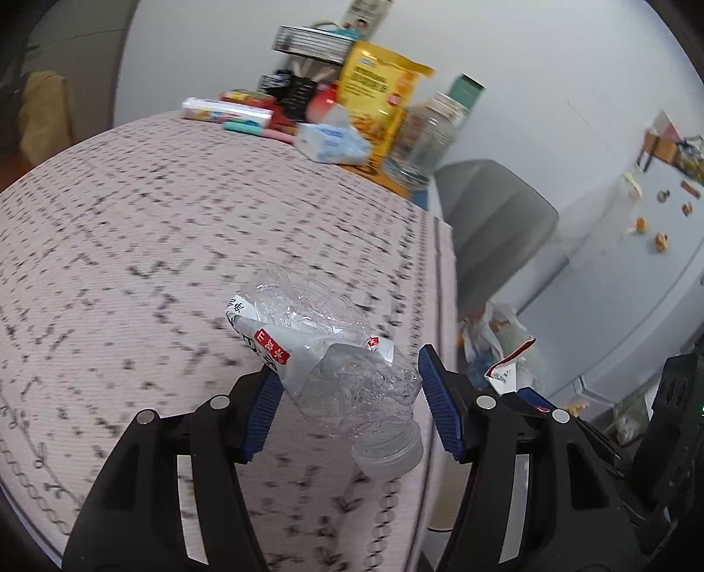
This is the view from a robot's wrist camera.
Measured from the camera, the closer of pixel (x=382, y=470) and pixel (x=276, y=170) is pixel (x=382, y=470).
Looking at pixel (x=473, y=342) and pixel (x=433, y=66), the one further back is pixel (x=473, y=342).
The depth of pixel (x=366, y=165) is 0.570 meters.
Pixel (x=200, y=335) has a depth from the camera of 0.171 meters.
In camera coordinates, pixel (x=225, y=253) has a depth of 0.234 meters.
The direct distance between pixel (x=433, y=66) and pixel (x=225, y=253) works out to 0.909 meters.
